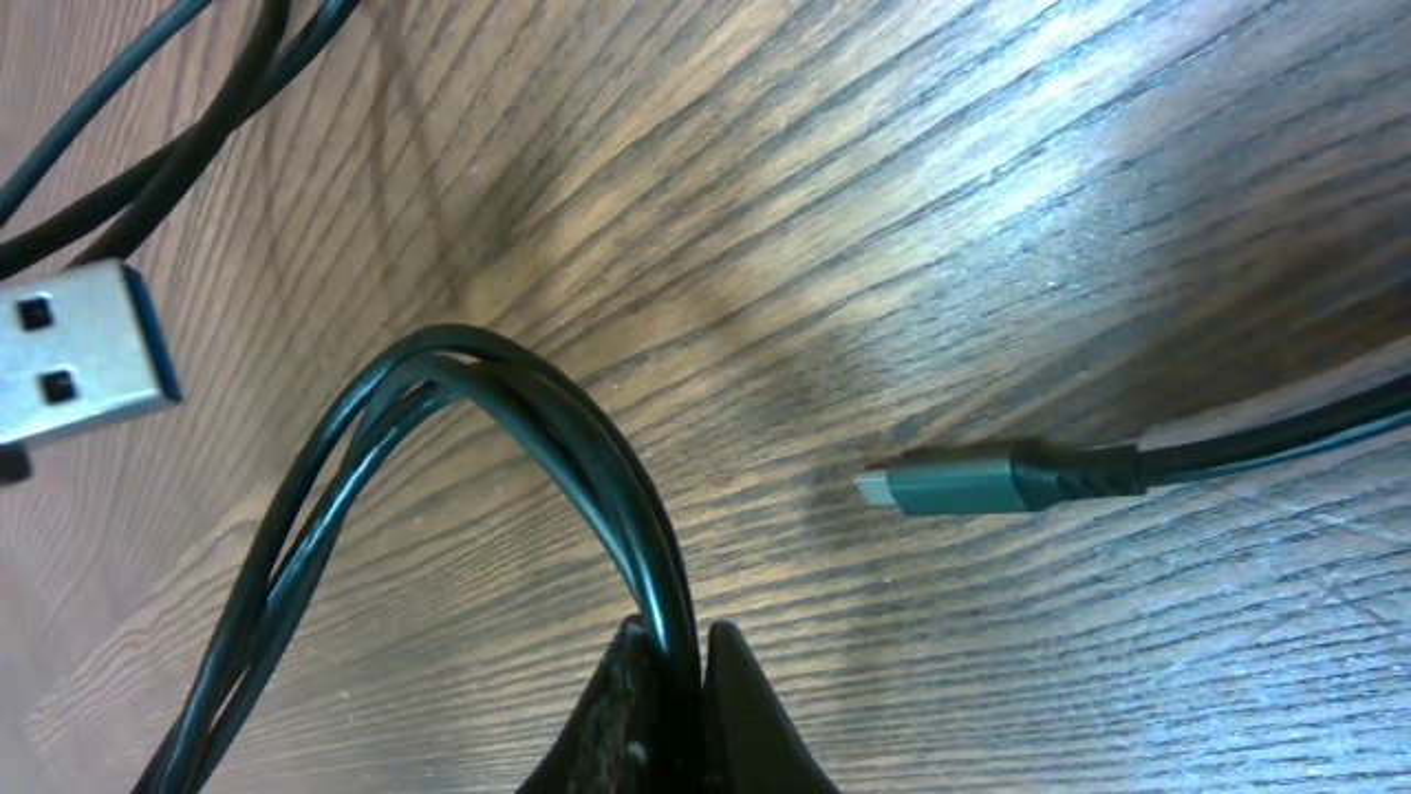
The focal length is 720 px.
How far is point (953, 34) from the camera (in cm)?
9.9
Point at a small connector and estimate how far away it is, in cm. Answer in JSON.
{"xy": [1002, 477], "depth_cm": 10.8}
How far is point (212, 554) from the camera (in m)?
0.303
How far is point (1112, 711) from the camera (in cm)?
11.3
